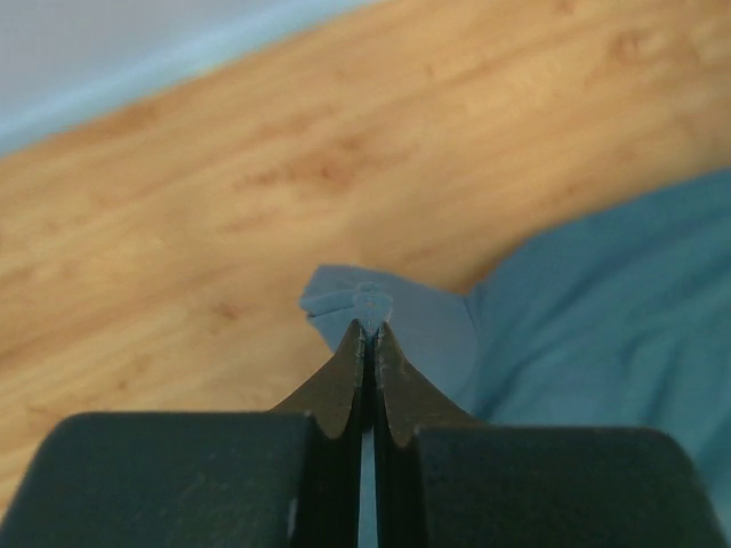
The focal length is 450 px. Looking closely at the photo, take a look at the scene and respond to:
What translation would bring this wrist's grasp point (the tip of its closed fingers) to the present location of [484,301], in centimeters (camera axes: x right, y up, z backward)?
(9.6, 0.0, -23.0)

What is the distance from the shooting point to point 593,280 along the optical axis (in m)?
0.384

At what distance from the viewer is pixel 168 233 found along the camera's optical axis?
1.386 feet

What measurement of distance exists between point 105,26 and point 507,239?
1.346 ft

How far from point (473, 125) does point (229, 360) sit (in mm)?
314

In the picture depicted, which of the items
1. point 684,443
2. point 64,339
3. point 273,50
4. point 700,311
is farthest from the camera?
point 273,50

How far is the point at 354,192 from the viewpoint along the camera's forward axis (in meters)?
0.418

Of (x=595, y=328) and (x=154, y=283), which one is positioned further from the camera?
(x=154, y=283)

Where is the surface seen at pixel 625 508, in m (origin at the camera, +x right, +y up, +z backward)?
(0.017, -0.015, -0.029)

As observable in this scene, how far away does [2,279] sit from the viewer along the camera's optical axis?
425 millimetres

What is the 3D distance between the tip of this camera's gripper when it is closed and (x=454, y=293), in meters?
0.257

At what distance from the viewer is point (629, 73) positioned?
42.0 centimetres

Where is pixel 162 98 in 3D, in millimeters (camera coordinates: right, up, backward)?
(-213, 181, -447)

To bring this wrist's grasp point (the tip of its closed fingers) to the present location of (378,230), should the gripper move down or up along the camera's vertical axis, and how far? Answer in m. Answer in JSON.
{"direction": "up", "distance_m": 0.064}

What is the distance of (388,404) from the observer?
0.272ft

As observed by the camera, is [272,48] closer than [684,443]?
No

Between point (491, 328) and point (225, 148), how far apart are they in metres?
0.302

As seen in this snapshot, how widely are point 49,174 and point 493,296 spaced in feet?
1.465

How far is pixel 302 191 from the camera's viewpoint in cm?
42.1

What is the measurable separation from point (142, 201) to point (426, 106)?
11.42 inches

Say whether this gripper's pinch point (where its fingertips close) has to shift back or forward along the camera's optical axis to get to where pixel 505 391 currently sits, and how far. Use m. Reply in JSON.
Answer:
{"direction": "forward", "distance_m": 0.224}

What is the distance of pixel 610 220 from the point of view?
373 mm

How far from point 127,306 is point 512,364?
0.352 m

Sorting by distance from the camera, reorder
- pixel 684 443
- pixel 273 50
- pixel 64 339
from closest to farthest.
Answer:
1. pixel 684 443
2. pixel 64 339
3. pixel 273 50

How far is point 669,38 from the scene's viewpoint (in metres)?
0.423

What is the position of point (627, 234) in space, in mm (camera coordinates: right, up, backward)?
(221, 37, -384)

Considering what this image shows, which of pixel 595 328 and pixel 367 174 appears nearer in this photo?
pixel 595 328
